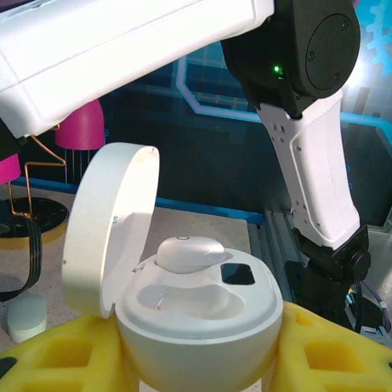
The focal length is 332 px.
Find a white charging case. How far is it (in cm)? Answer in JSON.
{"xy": [204, 336], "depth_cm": 6.2}
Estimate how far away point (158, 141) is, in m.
0.73
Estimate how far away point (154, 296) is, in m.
0.07
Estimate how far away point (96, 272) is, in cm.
6.0
